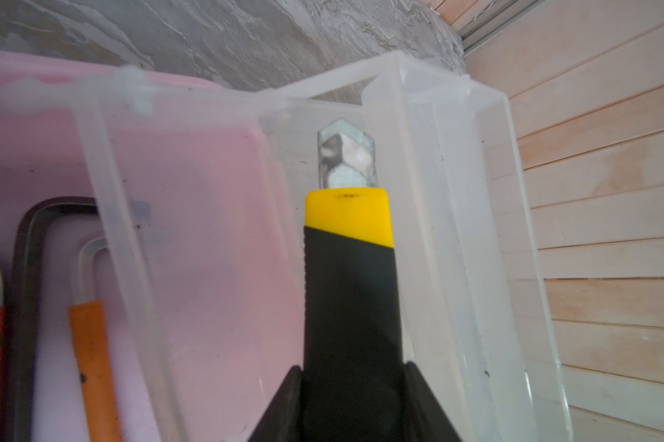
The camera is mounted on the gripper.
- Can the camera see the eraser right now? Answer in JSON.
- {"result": false}
